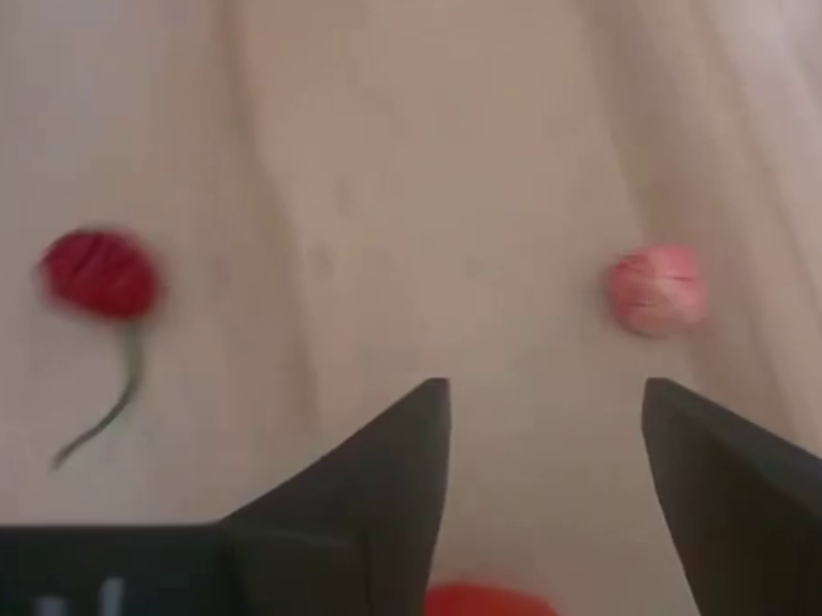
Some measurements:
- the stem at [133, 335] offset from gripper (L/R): left: 110 mm
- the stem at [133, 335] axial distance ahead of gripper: 47 mm
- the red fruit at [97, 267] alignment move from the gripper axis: left: 111 mm and up: 12 mm
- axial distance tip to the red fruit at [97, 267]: 42 mm
